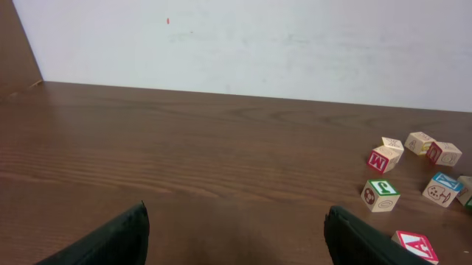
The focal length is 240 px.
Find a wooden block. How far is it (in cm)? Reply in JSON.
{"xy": [379, 195], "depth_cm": 29.4}
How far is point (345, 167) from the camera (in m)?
0.385
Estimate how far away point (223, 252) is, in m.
0.251
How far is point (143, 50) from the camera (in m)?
0.570
